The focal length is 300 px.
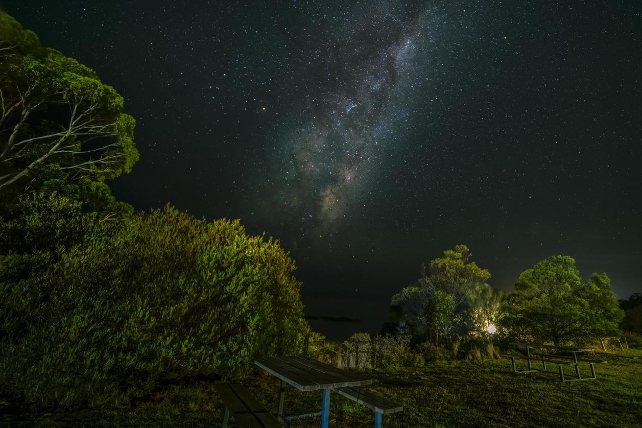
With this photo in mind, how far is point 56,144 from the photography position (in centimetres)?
1110

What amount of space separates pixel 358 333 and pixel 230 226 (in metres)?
10.4

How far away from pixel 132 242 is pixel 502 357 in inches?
608

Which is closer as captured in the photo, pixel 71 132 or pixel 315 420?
pixel 315 420

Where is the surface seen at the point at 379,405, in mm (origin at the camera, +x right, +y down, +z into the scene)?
(725, 2339, 3562)

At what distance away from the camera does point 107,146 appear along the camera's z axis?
12.6m

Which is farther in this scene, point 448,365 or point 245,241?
point 448,365

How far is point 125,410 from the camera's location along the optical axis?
5.28 meters

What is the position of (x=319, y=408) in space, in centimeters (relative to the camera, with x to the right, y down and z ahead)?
(-2, 387, 585)

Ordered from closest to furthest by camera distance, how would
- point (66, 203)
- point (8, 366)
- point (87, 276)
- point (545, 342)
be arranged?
point (8, 366) < point (87, 276) < point (66, 203) < point (545, 342)

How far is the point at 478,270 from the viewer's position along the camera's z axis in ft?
71.2

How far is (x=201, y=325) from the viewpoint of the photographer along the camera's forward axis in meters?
6.19

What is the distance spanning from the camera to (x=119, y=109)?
1208cm

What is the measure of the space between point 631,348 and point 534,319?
1051 centimetres

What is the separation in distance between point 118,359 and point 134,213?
358 inches

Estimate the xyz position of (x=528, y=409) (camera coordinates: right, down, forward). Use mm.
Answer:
(4186, 3948, 5694)

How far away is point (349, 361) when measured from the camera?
10966 mm

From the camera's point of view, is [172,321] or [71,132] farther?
[71,132]

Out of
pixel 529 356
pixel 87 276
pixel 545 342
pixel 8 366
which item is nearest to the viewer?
pixel 8 366

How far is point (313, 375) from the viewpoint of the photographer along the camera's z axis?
13.3 feet

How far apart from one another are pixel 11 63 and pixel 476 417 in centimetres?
1634

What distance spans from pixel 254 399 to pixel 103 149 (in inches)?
511

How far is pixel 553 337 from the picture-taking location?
51.1ft
